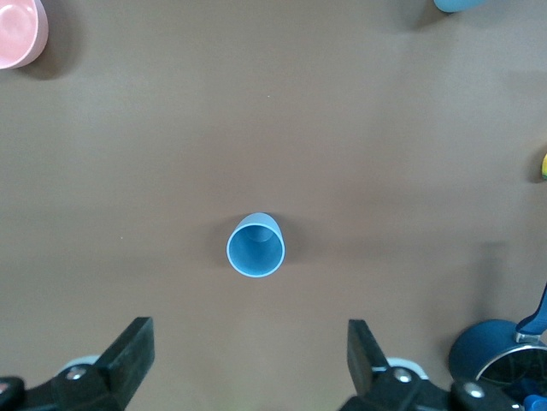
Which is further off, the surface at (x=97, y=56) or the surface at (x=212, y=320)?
The surface at (x=212, y=320)
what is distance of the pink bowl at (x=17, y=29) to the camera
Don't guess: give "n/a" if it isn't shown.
47.6 centimetres
